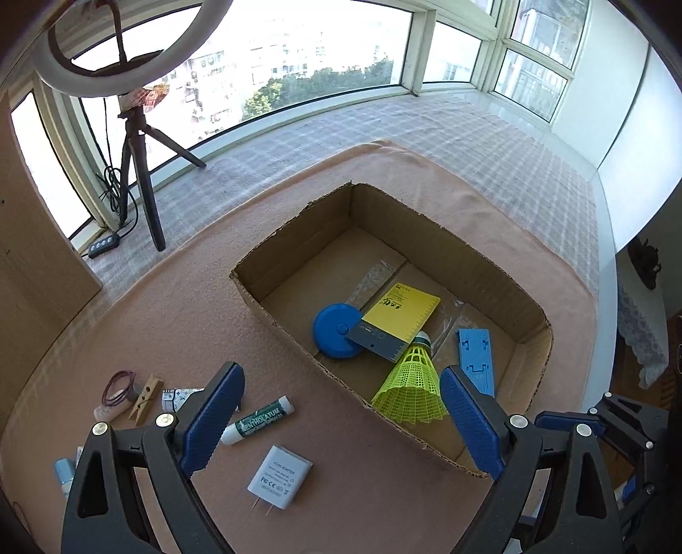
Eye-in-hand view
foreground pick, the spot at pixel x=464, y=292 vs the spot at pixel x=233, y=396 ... The spot at pixel x=233, y=396.
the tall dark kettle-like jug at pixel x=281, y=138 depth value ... Not in frame.
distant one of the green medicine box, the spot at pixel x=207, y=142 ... No green medicine box visible.
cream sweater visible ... False.
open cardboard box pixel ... x=294, y=256
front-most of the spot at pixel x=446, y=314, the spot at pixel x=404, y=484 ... The spot at pixel x=404, y=484.
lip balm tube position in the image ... x=258, y=420
